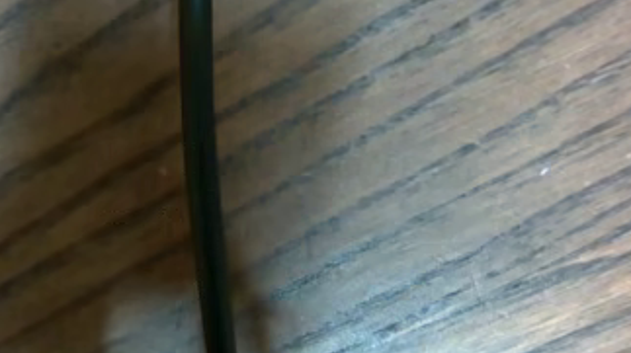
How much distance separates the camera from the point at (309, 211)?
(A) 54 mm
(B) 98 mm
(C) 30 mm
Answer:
B
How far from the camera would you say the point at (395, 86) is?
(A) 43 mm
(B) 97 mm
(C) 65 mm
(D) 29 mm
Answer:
B
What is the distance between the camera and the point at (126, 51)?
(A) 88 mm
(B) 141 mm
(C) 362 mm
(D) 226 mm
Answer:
A
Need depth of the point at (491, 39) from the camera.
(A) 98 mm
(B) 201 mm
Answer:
A
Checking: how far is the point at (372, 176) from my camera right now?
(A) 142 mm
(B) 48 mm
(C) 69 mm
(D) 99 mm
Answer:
D
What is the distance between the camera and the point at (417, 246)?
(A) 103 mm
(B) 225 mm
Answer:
A
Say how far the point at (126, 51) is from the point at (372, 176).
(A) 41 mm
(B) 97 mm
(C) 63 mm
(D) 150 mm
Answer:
A
